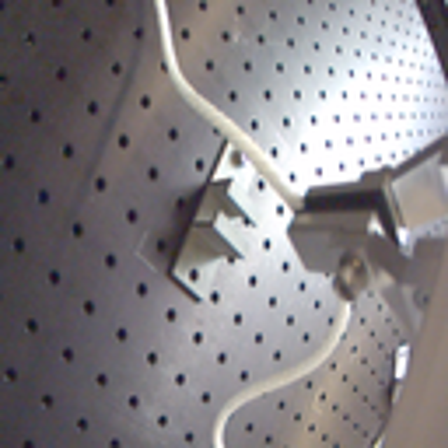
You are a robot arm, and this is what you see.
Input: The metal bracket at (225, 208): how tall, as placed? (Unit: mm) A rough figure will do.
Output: 29 millimeters
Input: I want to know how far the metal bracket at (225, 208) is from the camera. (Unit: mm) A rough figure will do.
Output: 244 millimeters
